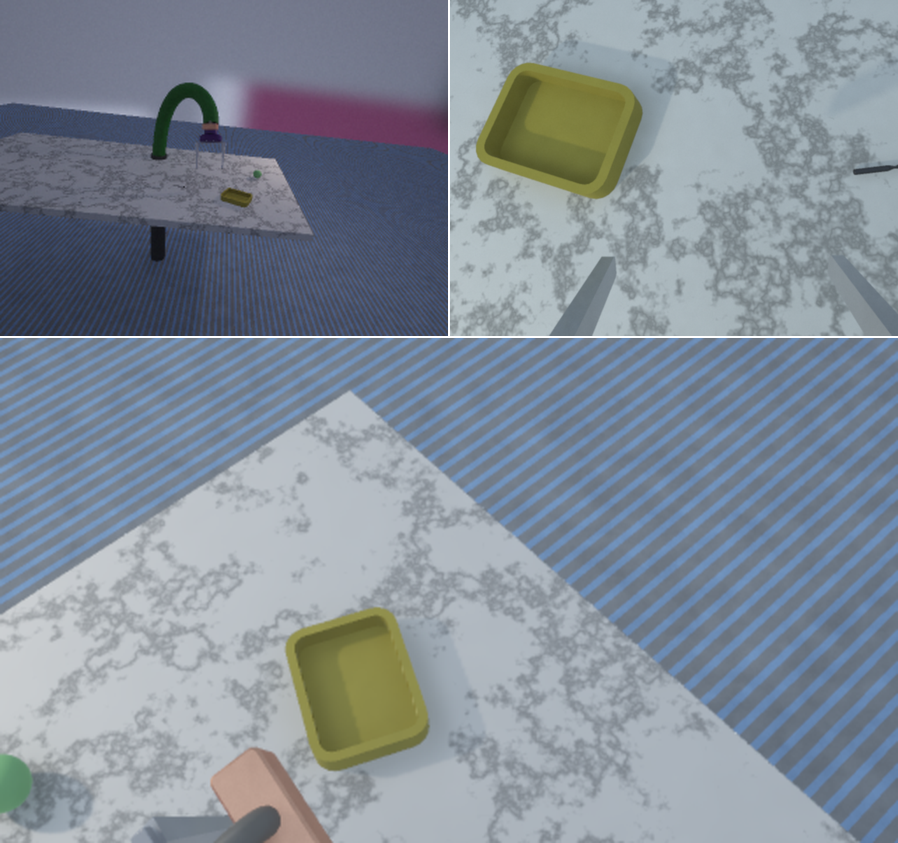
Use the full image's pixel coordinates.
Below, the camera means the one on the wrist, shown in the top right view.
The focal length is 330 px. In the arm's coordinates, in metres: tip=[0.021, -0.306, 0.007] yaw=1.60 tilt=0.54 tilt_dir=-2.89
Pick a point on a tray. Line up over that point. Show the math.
Tray: pixel (561, 129)
Going straight down, the gripper lands at: (729, 261)
Error right in the image ~ -0.139 m
Error up in the image ~ 0.107 m
Image right, in the arm's axes = (cos(yaw), sin(yaw)) = (cos(1.60), sin(1.60)) = (-0.029, 1.000)
Image up, in the arm's axes = (-sin(yaw), cos(yaw)) = (-1.000, -0.029)
Move = error right * image right + error up * image up = -0.139 * (-0.029, 1.000) + 0.107 * (-1.000, -0.029) = (-0.103, -0.142) m
New position = tip + move = (0.021, -0.306) + (-0.103, -0.142) = (-0.082, -0.448) m
Distance to move = sqrt((-0.103)**2 + (-0.142)**2) = 0.175 m
Lined up before moving (within 0.02 m)? 0.175 >= 0.02, so no
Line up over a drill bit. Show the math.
Drill bit: pixel (889, 167)
Going straight down, the gripper lands at: (729, 261)
Error right in the image ~ 0.115 m
Error up in the image ~ 0.064 m
Image right, in the arm's axes = (cos(yaw), sin(yaw)) = (cos(1.60), sin(1.60)) = (-0.029, 1.000)
Image up, in the arm's axes = (-sin(yaw), cos(yaw)) = (-1.000, -0.029)
Move = error right * image right + error up * image up = 0.115 * (-0.029, 1.000) + 0.064 * (-1.000, -0.029) = (-0.067, 0.113) m
New position = tip + move = (0.021, -0.306) + (-0.067, 0.113) = (-0.046, -0.193) m
Distance to move = sqrt((-0.067)**2 + 0.113**2) = 0.131 m
Lined up before moving (within 0.02 m)? 0.131 >= 0.02, so no
